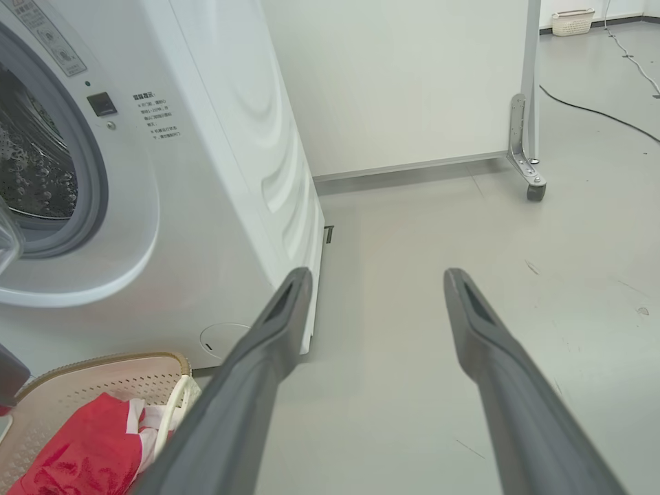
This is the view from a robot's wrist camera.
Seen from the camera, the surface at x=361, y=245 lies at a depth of 82.4 cm.
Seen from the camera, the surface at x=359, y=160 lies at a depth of 96.4 cm.
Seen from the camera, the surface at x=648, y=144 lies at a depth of 90.5 cm.
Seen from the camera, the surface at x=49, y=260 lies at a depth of 48.5 cm.
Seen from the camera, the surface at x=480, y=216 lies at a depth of 81.2 cm.
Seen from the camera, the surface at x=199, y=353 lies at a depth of 57.5 cm.
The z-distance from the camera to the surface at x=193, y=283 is 47.5 cm.
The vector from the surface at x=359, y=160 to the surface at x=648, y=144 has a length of 87.6 cm.
